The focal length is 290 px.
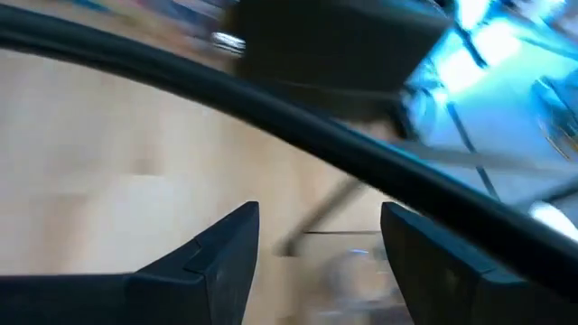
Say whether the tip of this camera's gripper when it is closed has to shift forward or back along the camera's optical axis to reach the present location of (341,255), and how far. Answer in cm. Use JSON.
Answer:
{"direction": "forward", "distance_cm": 14.7}

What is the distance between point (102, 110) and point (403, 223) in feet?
1.007

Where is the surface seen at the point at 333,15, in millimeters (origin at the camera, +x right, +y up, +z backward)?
(34, 129, -252)

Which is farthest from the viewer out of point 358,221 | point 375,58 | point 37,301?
point 358,221

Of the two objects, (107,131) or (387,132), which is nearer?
(107,131)

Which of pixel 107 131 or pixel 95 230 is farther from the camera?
pixel 107 131

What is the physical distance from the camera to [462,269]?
6.2cm

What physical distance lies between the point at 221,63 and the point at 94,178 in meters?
0.202

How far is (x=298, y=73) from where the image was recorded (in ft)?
0.992

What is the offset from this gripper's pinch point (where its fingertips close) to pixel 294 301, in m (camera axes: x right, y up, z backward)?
(-0.010, -0.105, -0.152)

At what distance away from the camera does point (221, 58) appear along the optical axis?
0.350 metres

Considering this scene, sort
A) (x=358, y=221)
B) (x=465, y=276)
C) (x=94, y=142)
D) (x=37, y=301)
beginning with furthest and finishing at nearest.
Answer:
(x=358, y=221) > (x=94, y=142) > (x=465, y=276) > (x=37, y=301)

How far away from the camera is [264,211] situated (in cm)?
29.4

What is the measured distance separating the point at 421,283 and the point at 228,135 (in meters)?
0.277

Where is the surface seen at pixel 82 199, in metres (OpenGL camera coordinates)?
(-0.176, -0.029, -0.241)

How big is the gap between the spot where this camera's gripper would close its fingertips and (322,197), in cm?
22.1

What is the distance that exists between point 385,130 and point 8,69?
43.1 centimetres

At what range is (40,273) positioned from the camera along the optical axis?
0.208 meters

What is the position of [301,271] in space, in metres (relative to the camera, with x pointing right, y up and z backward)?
(0.007, -0.101, -0.277)

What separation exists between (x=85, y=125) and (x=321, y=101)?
9.55 inches

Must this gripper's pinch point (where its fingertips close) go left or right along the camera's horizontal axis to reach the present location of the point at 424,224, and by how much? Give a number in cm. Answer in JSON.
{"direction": "right", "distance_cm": 2.7}

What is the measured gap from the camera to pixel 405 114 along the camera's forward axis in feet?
1.447

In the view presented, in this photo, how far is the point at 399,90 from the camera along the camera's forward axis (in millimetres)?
355

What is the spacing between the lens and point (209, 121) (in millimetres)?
325

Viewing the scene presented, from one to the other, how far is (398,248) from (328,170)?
10.33 inches

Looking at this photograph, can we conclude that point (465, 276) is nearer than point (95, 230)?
Yes

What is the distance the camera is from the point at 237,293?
77 mm
